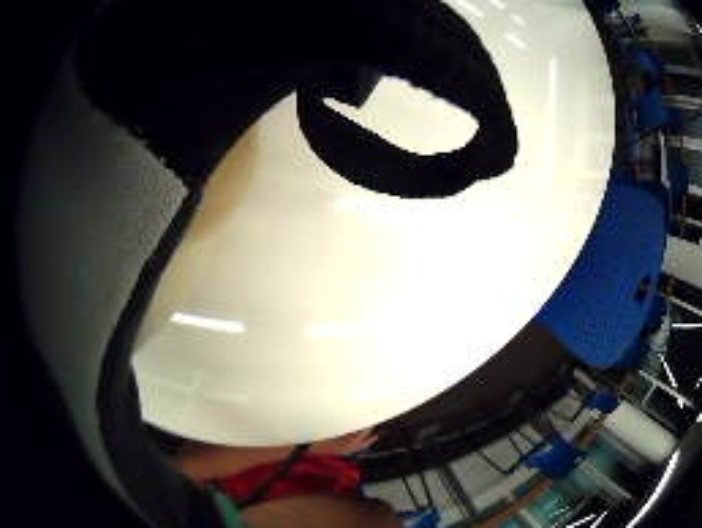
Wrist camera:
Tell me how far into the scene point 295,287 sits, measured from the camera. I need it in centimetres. The depth is 9.5 centimetres.
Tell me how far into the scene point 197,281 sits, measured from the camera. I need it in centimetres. The depth is 8.7 centimetres.
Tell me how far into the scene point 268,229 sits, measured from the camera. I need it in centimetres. The depth is 8.7 centimetres.
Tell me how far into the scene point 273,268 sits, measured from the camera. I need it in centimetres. The depth is 9.1 centimetres.
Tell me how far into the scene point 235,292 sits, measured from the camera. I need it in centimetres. The depth is 9.2 centimetres.
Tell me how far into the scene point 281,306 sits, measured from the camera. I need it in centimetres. The depth is 9.6 centimetres.
